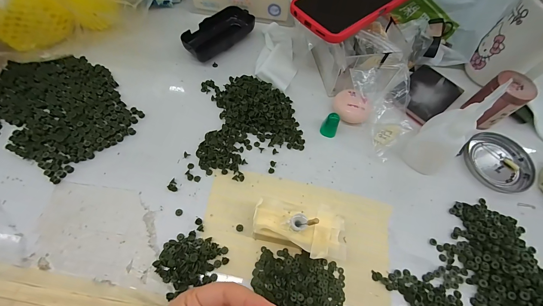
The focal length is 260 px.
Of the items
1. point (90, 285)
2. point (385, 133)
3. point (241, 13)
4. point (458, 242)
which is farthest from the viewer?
point (241, 13)

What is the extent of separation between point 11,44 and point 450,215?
0.58 metres

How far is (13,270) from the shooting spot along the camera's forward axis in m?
0.24

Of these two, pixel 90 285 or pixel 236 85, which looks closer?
pixel 90 285

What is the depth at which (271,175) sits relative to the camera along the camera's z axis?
0.974 ft

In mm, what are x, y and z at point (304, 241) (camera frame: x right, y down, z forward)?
(30, 81, 234)

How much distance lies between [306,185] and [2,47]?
423 mm

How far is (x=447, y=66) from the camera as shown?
1.327 ft

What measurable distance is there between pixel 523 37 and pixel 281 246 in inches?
15.16

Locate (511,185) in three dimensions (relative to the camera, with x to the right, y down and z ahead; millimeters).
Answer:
(291, 39, 311)

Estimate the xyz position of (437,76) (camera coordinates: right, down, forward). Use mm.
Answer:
(245, -113, 379)

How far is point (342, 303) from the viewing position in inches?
9.51

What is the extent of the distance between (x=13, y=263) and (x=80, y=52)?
0.27 m

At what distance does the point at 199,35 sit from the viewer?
37.4cm

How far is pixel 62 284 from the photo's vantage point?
9.21 inches

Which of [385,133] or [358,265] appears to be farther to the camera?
[385,133]

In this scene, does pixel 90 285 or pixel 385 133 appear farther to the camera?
pixel 385 133

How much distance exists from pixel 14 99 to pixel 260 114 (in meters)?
0.30

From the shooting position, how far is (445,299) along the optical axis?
24.8cm

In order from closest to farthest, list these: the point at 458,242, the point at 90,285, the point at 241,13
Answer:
the point at 90,285, the point at 458,242, the point at 241,13

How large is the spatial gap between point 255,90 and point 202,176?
0.13m

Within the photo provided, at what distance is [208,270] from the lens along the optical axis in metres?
0.24

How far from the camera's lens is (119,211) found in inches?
10.48
